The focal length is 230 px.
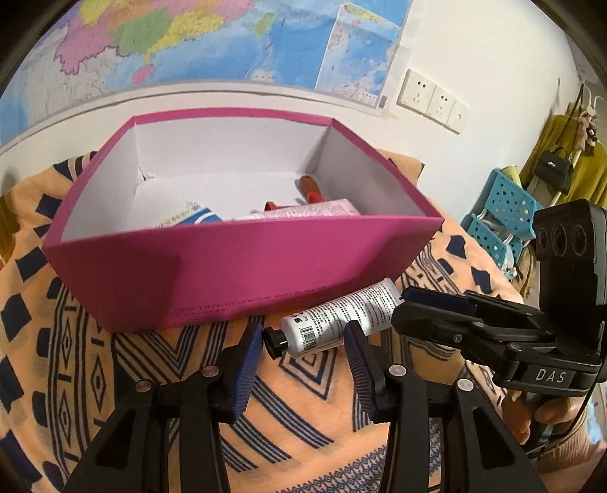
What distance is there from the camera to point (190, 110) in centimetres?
22.1

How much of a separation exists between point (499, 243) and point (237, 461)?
3.122 ft

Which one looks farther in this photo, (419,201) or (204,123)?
(204,123)

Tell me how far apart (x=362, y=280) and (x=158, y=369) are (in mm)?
187

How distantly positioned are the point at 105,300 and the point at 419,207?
26.5 centimetres

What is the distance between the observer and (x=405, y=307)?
0.117m

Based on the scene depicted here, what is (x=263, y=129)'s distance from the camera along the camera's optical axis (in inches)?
11.09

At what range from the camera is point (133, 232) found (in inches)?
3.44

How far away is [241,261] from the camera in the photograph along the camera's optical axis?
129mm

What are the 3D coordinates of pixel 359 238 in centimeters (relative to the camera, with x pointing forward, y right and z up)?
(15.1, 3.6, 1.9)

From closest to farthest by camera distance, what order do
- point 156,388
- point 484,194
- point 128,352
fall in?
point 156,388 < point 128,352 < point 484,194

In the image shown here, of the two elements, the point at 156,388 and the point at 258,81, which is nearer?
the point at 156,388

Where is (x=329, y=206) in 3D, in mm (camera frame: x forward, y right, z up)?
(244, 26, 65)

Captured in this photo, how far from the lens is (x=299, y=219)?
0.119 m

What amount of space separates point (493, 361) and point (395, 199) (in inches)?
7.39

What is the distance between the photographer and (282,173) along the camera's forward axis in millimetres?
349

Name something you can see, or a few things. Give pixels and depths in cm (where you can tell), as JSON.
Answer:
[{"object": "pink box", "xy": [243, 266], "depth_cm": 13.3}, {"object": "white tube", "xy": [338, 322], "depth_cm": 12.8}, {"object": "wall map", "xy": [213, 42]}]

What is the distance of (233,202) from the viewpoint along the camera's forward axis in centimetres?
27.8
